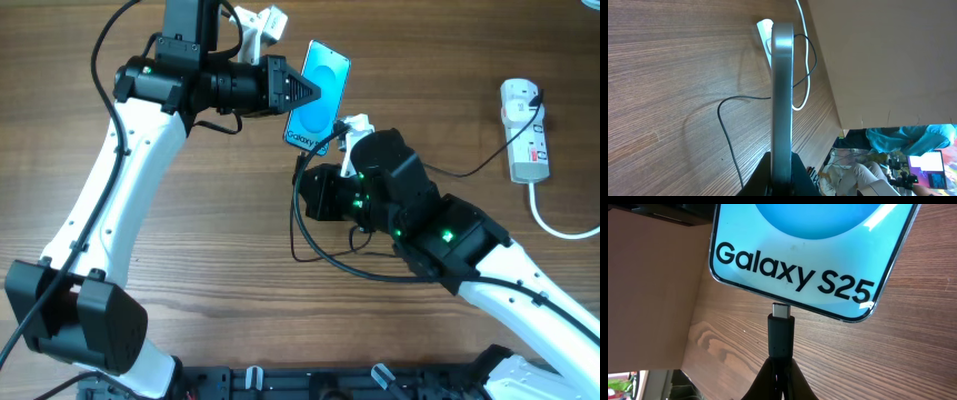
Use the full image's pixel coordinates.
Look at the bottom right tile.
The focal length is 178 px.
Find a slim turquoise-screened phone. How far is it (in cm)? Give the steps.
Location: (810, 253)
Endpoints: (708, 263), (895, 263)
Apparent size = 895 − 708 = 187 px
Physical size ≈ 8.6 cm
Distance from the camera = focal length × physical size ÷ apparent size = 178 × 8.6 ÷ 187 = 8.2 cm
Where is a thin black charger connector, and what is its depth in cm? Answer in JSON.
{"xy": [782, 332], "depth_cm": 8.5}
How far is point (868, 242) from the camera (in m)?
0.074
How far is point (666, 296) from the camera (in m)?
0.702
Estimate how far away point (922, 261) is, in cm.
25.5
